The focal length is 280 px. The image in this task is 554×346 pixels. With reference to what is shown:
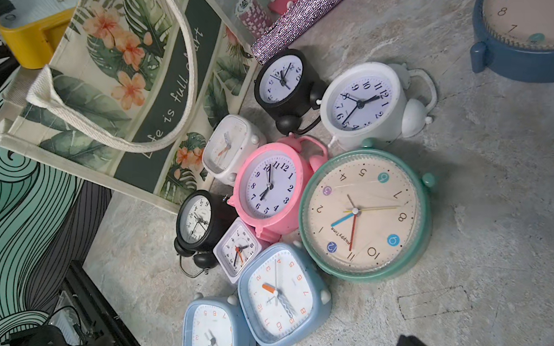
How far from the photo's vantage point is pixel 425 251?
27.1 centimetres

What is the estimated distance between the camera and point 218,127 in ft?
1.460

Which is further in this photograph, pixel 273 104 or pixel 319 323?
pixel 273 104

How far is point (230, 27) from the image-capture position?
46.4cm

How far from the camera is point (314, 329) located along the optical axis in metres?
0.286

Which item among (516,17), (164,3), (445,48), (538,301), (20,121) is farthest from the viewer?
(164,3)

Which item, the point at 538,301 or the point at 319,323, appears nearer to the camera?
the point at 538,301

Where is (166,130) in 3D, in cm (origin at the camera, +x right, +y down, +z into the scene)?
(-15.9, -5.7, 39.6)

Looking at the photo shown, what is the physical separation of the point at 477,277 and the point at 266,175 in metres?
0.235

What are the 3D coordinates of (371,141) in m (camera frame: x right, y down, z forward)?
(0.098, -0.030, 0.313)

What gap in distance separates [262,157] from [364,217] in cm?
15.4

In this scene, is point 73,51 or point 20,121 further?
point 73,51

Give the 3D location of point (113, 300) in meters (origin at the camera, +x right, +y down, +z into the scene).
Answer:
(-0.316, 0.231, 0.506)

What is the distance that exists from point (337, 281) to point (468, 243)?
0.403 feet

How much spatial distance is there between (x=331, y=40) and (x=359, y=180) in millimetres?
225

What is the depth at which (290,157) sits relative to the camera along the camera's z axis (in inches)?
13.74

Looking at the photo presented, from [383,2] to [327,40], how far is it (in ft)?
0.261

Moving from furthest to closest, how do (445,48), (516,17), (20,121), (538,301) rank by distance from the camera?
(445,48) → (516,17) → (20,121) → (538,301)

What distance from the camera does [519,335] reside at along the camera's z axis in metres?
0.227

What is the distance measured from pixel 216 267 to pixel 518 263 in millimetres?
327

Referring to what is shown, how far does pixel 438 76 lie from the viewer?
0.335 metres

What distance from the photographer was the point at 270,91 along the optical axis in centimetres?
42.5

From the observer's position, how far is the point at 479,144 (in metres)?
0.289
